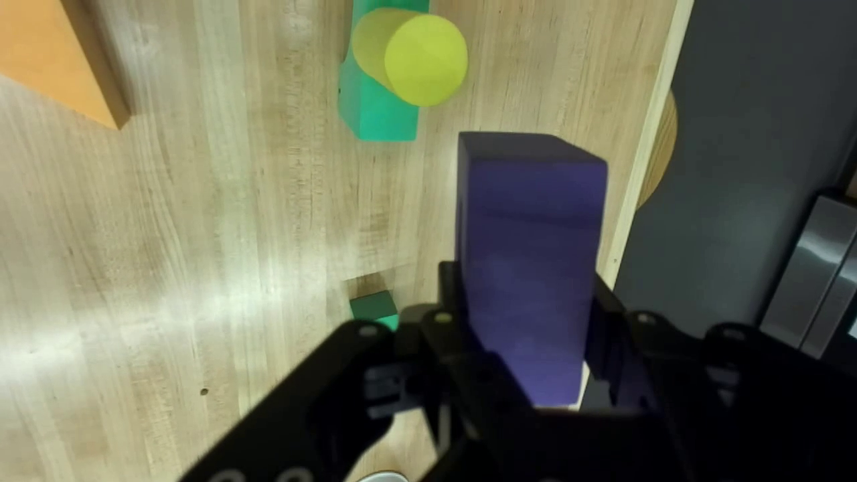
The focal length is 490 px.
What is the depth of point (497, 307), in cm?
14.6
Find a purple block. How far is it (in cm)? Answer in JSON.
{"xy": [531, 179], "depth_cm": 13.7}
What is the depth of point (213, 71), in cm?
32.8
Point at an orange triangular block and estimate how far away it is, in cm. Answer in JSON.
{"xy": [51, 54], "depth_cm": 26.5}
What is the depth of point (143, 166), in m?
0.339
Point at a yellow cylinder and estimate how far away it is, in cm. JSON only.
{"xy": [409, 47], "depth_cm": 20.8}
